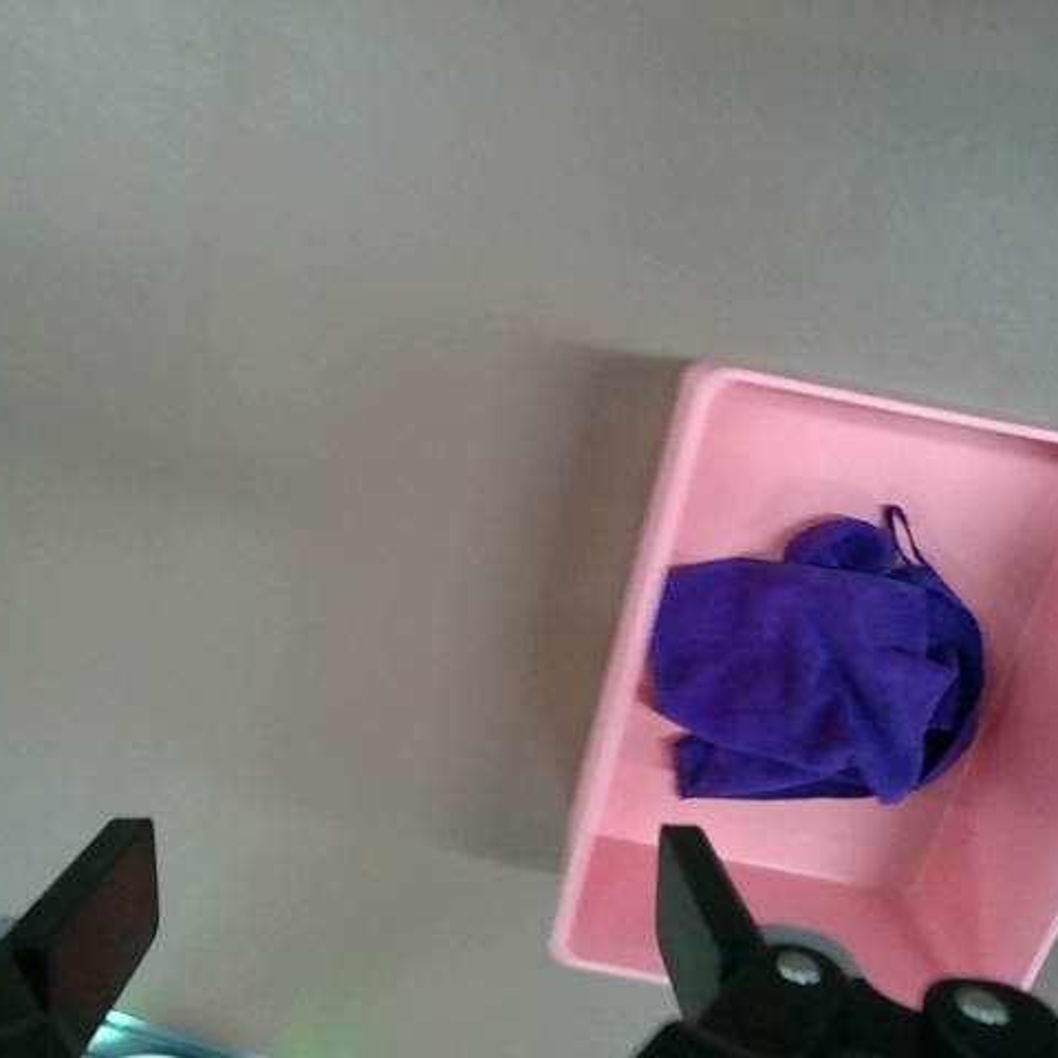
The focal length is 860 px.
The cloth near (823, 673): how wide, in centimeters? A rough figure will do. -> 18
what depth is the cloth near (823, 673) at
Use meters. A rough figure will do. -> 0.46
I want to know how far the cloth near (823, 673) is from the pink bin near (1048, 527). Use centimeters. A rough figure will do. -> 15
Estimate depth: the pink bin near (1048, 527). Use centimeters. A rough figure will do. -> 46
